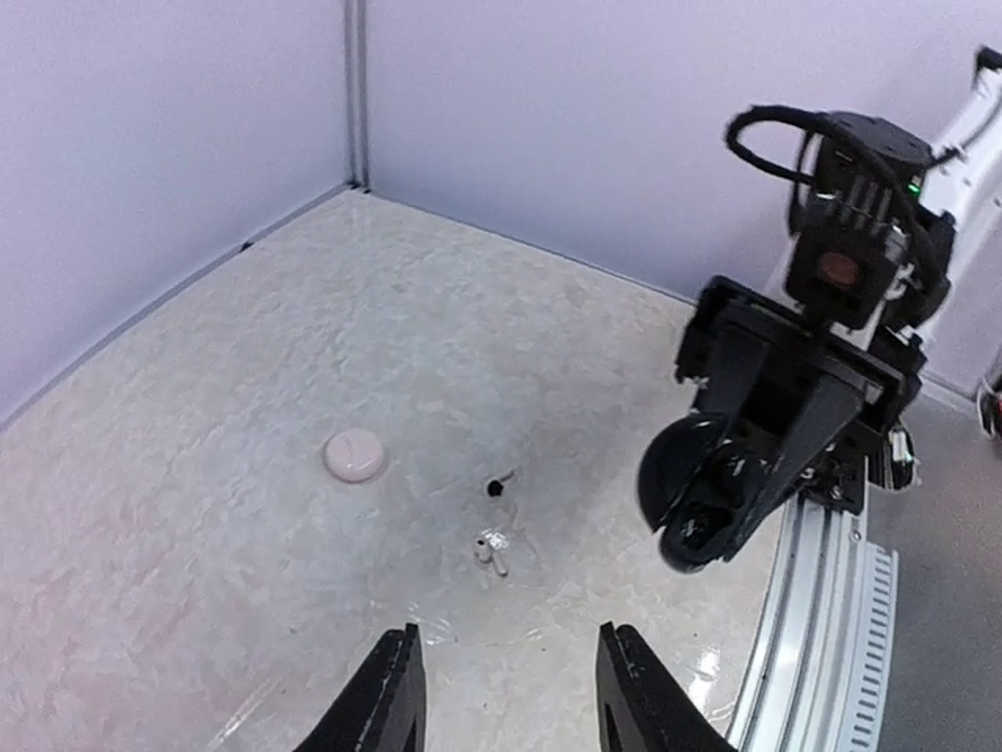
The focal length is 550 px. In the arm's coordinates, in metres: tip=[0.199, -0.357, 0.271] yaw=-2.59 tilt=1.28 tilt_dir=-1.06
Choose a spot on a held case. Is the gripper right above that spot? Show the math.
Held case: pixel (697, 491)
Spot straight below the gripper: below the image
Offset right in the image ≈ 0.065 m
Offset up in the image ≈ 0.061 m
Image right, in the arm's axes = (cos(yaw), sin(yaw)) = (cos(-2.59), sin(-2.59)) = (-0.852, -0.524)
Image up, in the arm's axes = (-sin(yaw), cos(yaw)) = (0.524, -0.852)
Move = offset right × image right + offset up × image up = 0.065 × (-0.852, -0.524) + 0.061 × (0.524, -0.852) = (-0.023, -0.086) m
New position = tip + move = (0.199, -0.357) + (-0.023, -0.086) = (0.176, -0.443) m
Length of the move = √((-0.023)² + (-0.086)²) = 0.089 m
Lined up (within 0.02 m)? 0.089 ≥ 0.02, so no
